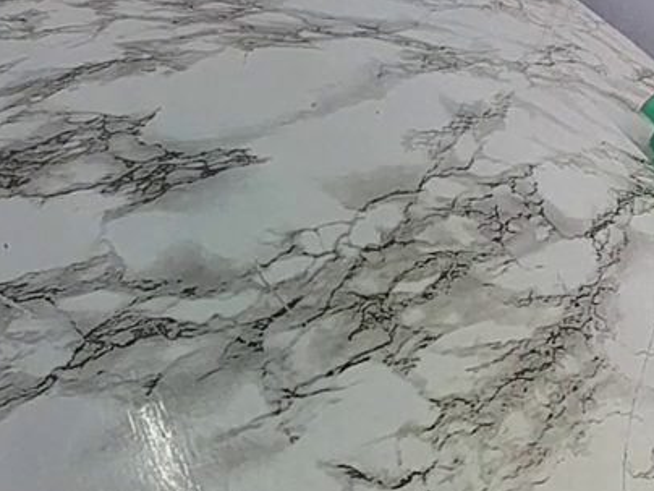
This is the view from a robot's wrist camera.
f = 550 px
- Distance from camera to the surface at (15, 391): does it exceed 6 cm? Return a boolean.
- True
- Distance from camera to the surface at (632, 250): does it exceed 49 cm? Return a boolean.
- False
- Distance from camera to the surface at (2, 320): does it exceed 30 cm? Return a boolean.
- False
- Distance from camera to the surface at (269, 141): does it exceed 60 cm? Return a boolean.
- False
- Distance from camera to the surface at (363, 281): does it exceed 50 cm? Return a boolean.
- False
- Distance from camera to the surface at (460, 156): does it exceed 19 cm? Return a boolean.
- True
